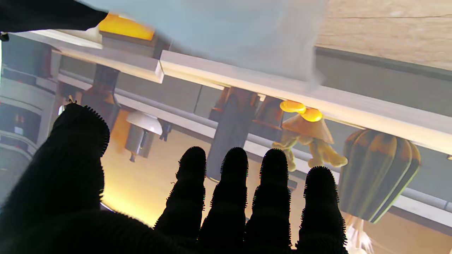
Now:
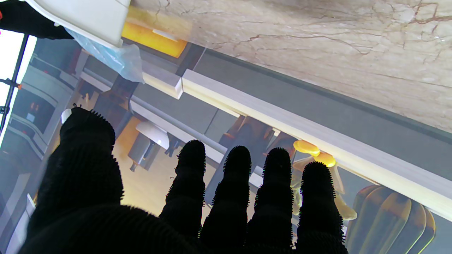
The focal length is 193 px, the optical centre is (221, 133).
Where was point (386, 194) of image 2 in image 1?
[373, 136]
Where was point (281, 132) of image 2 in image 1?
[266, 96]
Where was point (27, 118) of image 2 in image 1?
[16, 132]
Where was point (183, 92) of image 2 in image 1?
[164, 75]
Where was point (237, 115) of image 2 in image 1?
[221, 88]
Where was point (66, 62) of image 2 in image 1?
[39, 67]
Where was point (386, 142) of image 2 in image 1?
[367, 86]
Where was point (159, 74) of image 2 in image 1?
[135, 61]
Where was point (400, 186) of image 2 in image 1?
[385, 125]
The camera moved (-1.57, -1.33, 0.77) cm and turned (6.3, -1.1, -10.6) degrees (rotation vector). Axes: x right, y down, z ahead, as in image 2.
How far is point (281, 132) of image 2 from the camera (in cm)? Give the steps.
Same point in image 1: (266, 96)
Lens distortion: small
With the camera's turn undone = (266, 96) rotated by (-6.3, 1.1, 10.6) degrees = (273, 127)
Parallax in x = 273 - 281 = -8 px, too small to triangulate
Depth by eye ~ 47.0 cm
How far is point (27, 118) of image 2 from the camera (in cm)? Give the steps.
Same point in image 1: (16, 132)
Lens distortion: small
With the camera's turn undone = (16, 132) rotated by (-6.3, 1.1, 10.6) degrees = (26, 116)
Parallax in y = 116 - 118 = -2 px, too small to triangulate
Depth by eye ~ 89.5 cm
